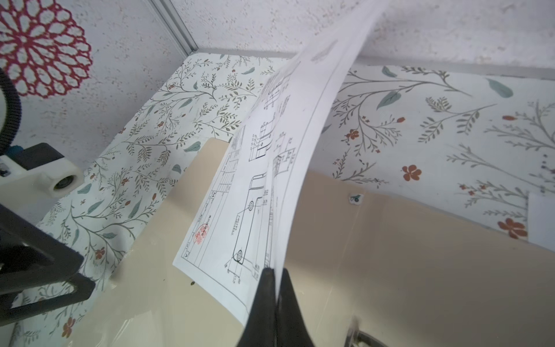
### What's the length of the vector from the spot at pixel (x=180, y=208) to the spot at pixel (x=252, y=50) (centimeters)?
34.9 centimeters

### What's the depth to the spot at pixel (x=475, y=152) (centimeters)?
18.0 centimeters

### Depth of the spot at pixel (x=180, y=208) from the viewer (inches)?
10.2 inches

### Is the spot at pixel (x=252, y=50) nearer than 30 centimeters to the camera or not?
no

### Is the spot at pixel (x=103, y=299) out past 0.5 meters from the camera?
no

